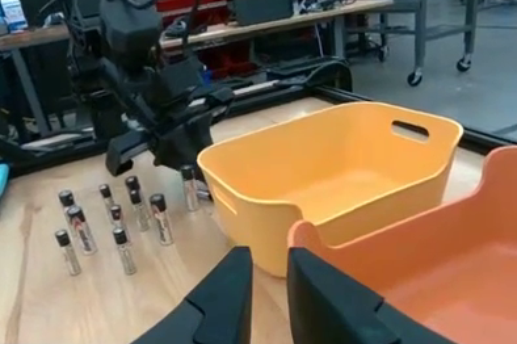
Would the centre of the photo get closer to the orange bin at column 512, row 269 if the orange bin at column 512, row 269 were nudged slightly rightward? No
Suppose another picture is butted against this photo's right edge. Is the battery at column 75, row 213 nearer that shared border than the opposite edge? No
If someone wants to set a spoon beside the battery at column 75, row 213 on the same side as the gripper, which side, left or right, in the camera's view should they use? Right
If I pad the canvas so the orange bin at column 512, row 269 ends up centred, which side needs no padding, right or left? Left
